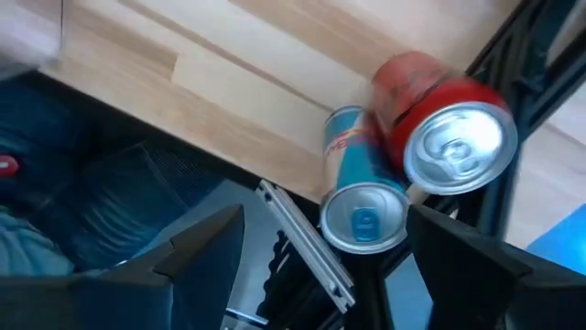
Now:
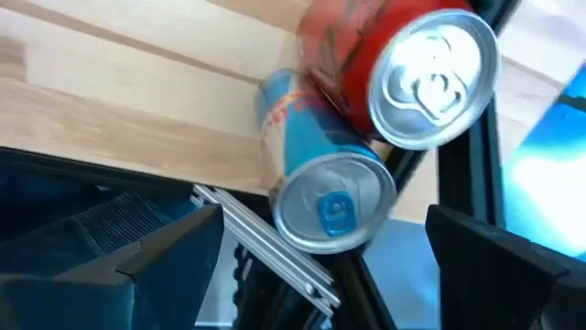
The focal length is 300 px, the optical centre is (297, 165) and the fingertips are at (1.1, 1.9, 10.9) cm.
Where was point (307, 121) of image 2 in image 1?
[360, 153]
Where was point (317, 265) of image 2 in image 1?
[342, 268]
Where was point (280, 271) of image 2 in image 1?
[312, 266]
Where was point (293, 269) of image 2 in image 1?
[323, 266]
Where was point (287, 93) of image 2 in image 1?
[352, 128]
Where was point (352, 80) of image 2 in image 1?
[399, 133]
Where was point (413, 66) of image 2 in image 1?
[445, 134]
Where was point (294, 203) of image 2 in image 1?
[336, 210]
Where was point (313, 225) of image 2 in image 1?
[347, 230]
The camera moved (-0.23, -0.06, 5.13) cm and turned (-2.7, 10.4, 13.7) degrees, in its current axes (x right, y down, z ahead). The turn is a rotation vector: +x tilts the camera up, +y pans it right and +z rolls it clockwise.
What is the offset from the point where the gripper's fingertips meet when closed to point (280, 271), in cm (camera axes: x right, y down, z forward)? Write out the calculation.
Same point in image 1: (312, 266)
Lens distortion: small
With the camera's turn undone = (312, 266) rotated by (2.7, -10.4, -13.7) degrees = (280, 251)
Shift in y = 251 - 271 = -20 px
Pixels from centre = 251 - 165 = 86 px
Depth = (focal length * move down - pixels from centre * move ahead) / shift = (300 * (-0.06) - 86 * 5.13) / (-20) = (-18 - 441.18) / (-20) = -459.18 / (-20) = 23.0 cm
Right of the camera = (x - centre x) * depth / focal length = (280 - 297) * 23.0 / 300 = -1.3 cm
Down from the camera = (y - centre y) * depth / focal length = (271 - 165) * 23.0 / 300 = 8.1 cm
Offset = (right, down, depth) - fingertips = (-1.3, 8.1, 23.0) - (1.1, 1.9, 10.9) = (-2.4, 6.2, 12.1) cm
Is that point where the fingertips would close? no
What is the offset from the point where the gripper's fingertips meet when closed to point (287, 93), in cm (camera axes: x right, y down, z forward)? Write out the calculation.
Same point in image 1: (352, 128)
Lens distortion: small
With the camera's turn undone = (352, 128) rotated by (2.7, -10.4, -13.7) degrees = (286, 109)
Shift in y = 109 - 93 = 16 px
Pixels from centre = 109 - 165 = -56 px
Depth = (focal length * move down - pixels from centre * move ahead) / shift = (300 * (-0.06) - (-56) * 5.13) / 16 = (-18 - (-287.28)) / 16 = 269.28 / 16 = 16.8 cm
Right of the camera = (x - centre x) * depth / focal length = (287 - 297) * 16.8 / 300 = -0.6 cm
Down from the camera = (y - centre y) * depth / focal length = (93 - 165) * 16.8 / 300 = -4.0 cm
Offset = (right, down, depth) - fingertips = (-0.6, -4.0, 16.8) - (1.1, 1.9, 10.9) = (-1.7, -5.9, 5.9) cm
Is that point where the fingertips would close? no
